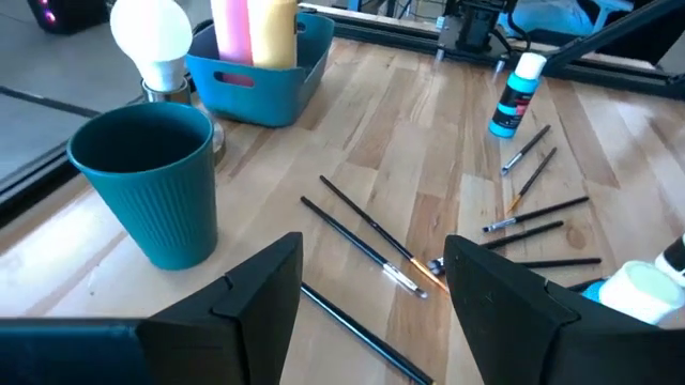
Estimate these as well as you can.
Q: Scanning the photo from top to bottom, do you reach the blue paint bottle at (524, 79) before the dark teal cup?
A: Yes
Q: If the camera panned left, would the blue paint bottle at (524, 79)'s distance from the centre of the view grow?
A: Yes
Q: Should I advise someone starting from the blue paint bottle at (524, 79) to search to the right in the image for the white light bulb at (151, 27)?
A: No
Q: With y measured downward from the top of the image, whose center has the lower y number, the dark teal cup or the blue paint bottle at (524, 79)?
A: The blue paint bottle
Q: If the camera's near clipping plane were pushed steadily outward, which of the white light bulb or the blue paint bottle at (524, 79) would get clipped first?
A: The white light bulb
